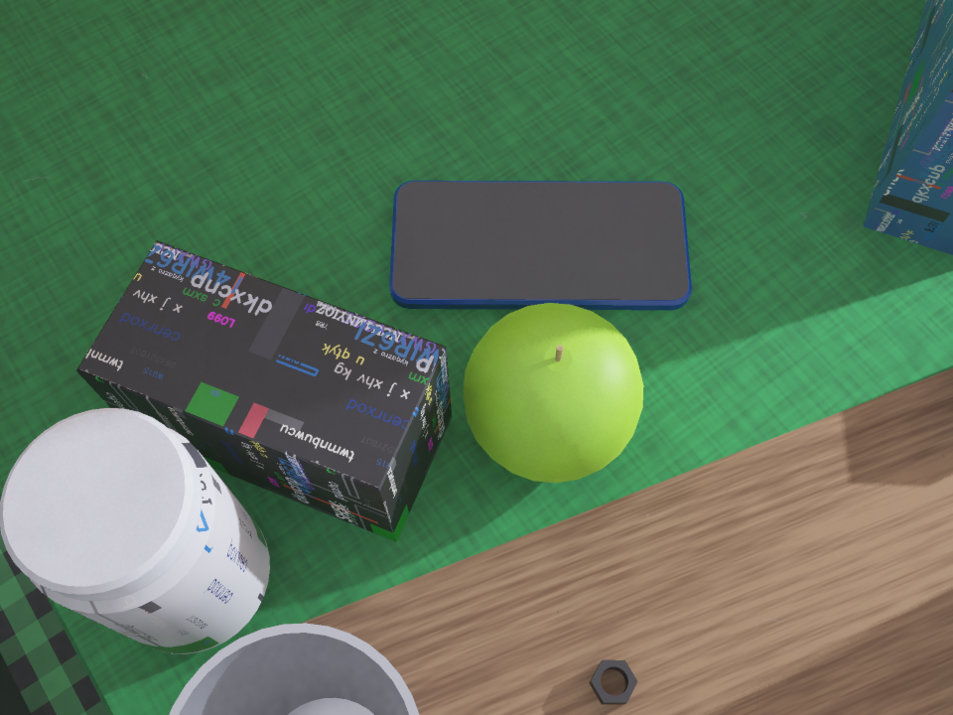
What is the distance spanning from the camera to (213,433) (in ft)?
1.249

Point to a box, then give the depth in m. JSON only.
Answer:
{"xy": [277, 386], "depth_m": 0.375}

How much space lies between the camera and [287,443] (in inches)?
14.38

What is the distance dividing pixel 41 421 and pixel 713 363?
12.06 inches

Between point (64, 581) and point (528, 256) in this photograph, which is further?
point (528, 256)

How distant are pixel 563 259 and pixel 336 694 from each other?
0.219 metres

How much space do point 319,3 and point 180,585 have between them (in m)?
0.350

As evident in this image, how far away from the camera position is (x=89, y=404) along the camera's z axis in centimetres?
45.5

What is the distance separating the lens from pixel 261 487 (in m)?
0.437

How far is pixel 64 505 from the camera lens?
31.3 cm

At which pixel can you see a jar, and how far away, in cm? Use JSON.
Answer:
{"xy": [134, 531], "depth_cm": 31.0}

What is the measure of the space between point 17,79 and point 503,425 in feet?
1.109

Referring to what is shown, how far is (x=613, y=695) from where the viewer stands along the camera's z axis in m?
0.402

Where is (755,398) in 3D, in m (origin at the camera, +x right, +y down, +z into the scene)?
(0.127, 0.019, 0.454)

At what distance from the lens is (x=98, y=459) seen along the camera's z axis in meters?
0.320

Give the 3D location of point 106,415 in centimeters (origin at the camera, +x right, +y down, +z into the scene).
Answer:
(-12.0, 1.9, 32.6)

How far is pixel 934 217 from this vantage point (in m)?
0.465

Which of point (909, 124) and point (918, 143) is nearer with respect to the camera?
point (918, 143)

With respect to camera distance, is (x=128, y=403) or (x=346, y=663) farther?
(x=128, y=403)
